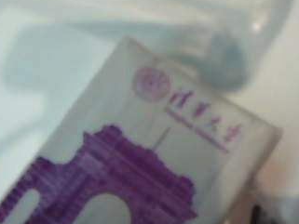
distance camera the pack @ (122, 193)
0.102 meters
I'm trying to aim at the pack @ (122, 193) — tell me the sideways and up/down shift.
0.007 meters to the right, then 0.000 meters up
